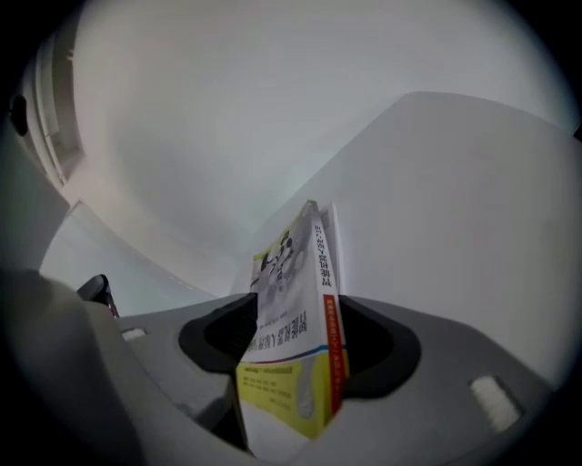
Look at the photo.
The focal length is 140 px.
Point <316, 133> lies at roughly 13.2 in from the camera.
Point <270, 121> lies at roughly 12.9 in from the camera.
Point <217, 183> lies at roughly 21.3 in from the camera.
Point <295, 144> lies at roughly 14.7 in from the camera.
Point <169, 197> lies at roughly 23.7 in from the camera.
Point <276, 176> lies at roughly 18.9 in from the camera.
